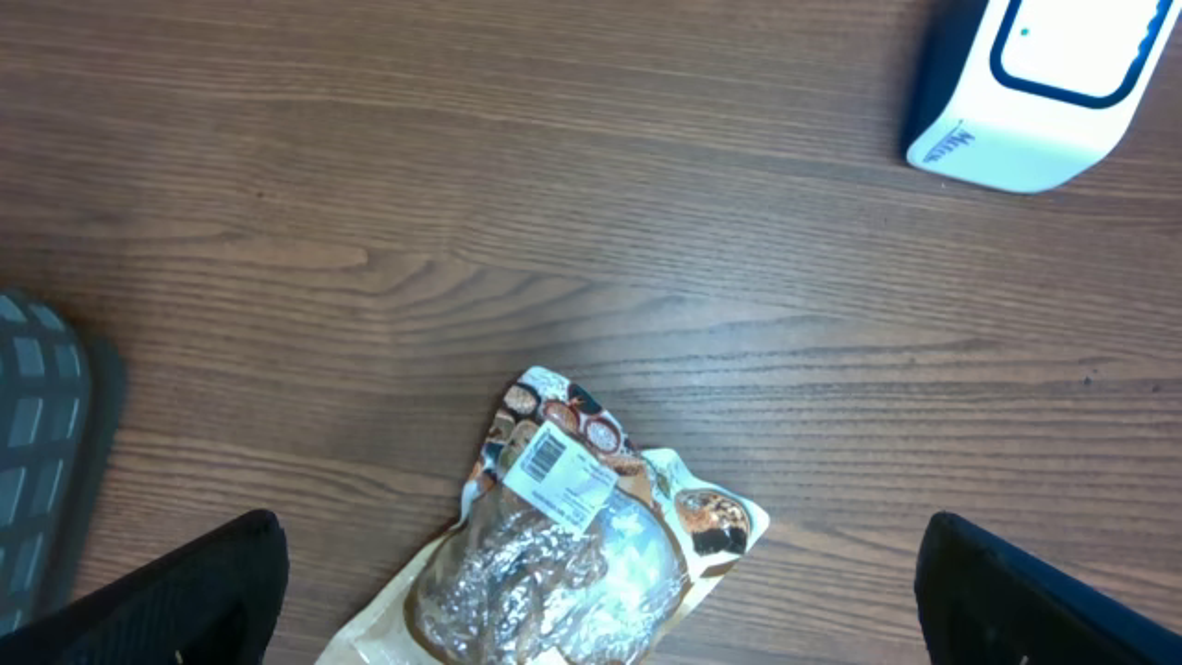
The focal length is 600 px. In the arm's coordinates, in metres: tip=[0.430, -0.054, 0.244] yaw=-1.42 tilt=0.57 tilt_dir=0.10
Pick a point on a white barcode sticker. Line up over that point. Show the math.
White barcode sticker: at (560, 479)
Where the gripper would land: (579, 445)
Offset right in the picture: about -0.010 m
Offset up in the picture: about -0.018 m
Picture right, in the arm's axes = (cos(yaw), sin(yaw)) = (cos(-1.42), sin(-1.42)) = (0.150, -0.989)
Picture up, in the arm's axes = (-sin(yaw), cos(yaw)) = (0.989, 0.150)
Move = offset right * picture right + offset up * picture up = -0.010 * (0.150, -0.989) + (-0.018) * (0.989, 0.150) = (-0.019, 0.007) m
Target = tip + move = (0.430, -0.054) + (-0.019, 0.007) = (0.411, -0.047) m
Distance to move = sqrt((-0.019)^2 + 0.007^2) = 0.02025 m
Lined up already (within 0.02 m)? 0.02025 >= 0.02, so no
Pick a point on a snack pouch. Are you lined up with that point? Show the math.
Snack pouch: at (593, 544)
Where the gripper would land: (579, 445)
Offset right in the picture: about 0.008 m
Offset up in the picture: about -0.049 m
Picture right, in the arm's axes = (cos(yaw), sin(yaw)) = (cos(-1.42), sin(-1.42)) = (0.150, -0.989)
Picture up, in the arm's axes = (-sin(yaw), cos(yaw)) = (0.989, 0.150)
Move = offset right * picture right + offset up * picture up = 0.008 * (0.150, -0.989) + (-0.049) * (0.989, 0.150) = (-0.047, -0.015) m
Target = tip + move = (0.430, -0.054) + (-0.047, -0.015) = (0.383, -0.069) m
Distance to move = sqrt((-0.047)^2 + (-0.015)^2) = 0.049 m
Lined up (within 0.02 m)? 0.049 >= 0.02, so no
